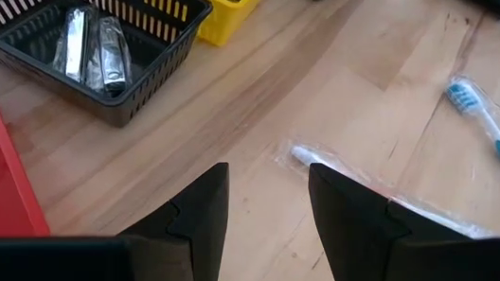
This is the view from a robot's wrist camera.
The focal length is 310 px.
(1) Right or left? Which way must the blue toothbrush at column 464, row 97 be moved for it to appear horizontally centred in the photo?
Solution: Left
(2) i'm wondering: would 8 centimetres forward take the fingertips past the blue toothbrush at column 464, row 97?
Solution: No
